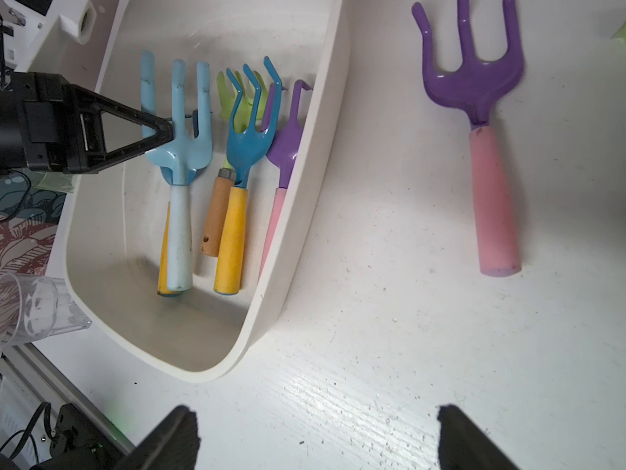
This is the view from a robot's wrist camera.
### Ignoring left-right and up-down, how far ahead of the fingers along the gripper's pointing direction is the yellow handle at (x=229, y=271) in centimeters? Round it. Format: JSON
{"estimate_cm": 20}

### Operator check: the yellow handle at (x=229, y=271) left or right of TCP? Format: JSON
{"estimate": "left"}

